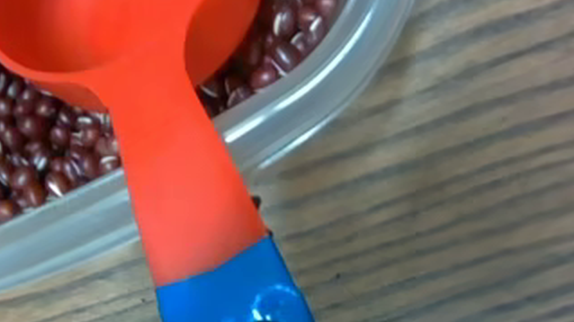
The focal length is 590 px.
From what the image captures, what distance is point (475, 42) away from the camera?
0.555 feet

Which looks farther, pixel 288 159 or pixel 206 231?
pixel 288 159

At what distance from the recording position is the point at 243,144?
0.103 meters

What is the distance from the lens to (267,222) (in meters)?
0.175

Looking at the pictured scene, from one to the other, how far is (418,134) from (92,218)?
10.0 cm

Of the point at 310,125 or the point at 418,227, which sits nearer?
the point at 310,125

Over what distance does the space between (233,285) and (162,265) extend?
1.2cm

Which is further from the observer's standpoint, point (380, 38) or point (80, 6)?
point (80, 6)

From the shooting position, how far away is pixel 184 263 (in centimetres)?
8.8

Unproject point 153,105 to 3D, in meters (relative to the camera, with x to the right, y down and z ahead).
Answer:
(-0.023, -0.010, 0.098)

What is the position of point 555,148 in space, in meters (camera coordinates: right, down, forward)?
(0.069, -0.003, 0.169)

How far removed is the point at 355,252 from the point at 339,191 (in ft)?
0.060

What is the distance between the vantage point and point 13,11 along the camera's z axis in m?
0.129

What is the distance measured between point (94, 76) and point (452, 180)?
0.348 ft

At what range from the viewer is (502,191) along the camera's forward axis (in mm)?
170

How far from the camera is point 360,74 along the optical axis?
3.98 inches

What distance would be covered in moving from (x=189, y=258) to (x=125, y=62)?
39mm

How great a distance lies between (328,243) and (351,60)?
0.085 metres

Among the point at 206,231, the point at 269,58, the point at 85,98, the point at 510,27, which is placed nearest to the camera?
the point at 206,231

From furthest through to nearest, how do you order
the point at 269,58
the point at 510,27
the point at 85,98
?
the point at 510,27
the point at 269,58
the point at 85,98

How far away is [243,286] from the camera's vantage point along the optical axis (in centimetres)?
8.4

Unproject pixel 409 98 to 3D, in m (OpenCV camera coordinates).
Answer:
(0.033, -0.017, 0.171)

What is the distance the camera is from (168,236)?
90 mm
